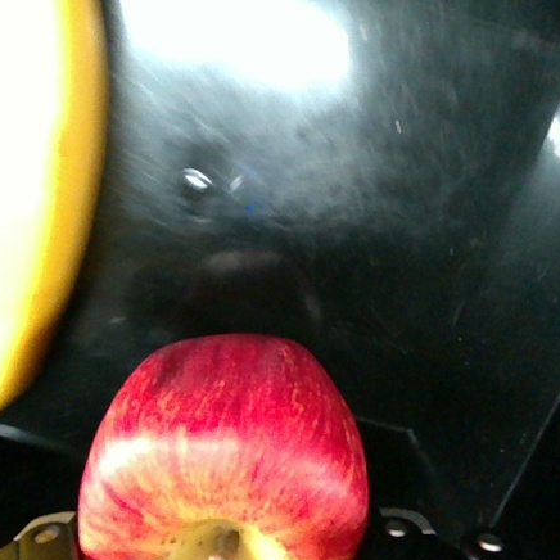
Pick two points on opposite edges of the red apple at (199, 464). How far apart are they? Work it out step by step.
Physical span ~ 5.9 cm
Edges: (85, 464), (366, 464)
Span in the image = 366 - 85 = 281 px
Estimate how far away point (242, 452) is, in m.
0.09
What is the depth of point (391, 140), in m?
0.16
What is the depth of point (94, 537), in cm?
10.0
